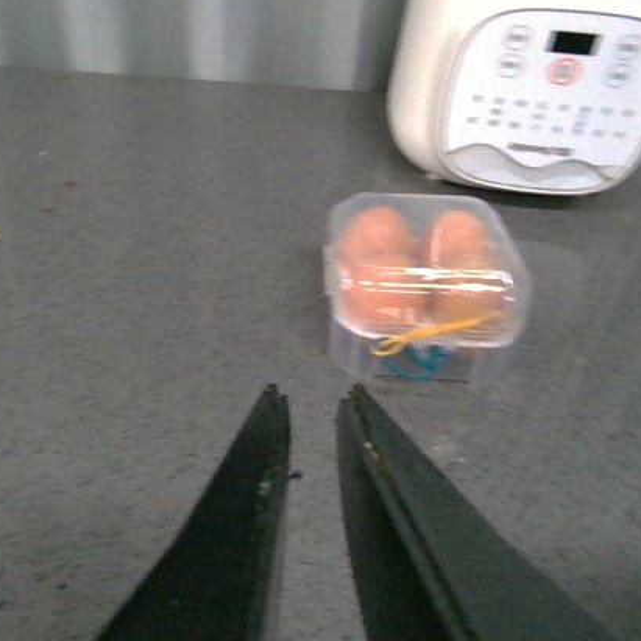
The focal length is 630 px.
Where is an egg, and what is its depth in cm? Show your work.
Location: (384, 297)
Edges: (345, 290), (424, 290)
Size in the image = 424 - 345 = 79 px
Actual size ~ 3.9 cm
Distance from the camera = focal length * actual size / size in the image = 630 * 3.9 / 79 = 31.1 cm
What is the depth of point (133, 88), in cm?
71.2
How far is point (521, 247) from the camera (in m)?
0.458
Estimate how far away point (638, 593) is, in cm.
24.2
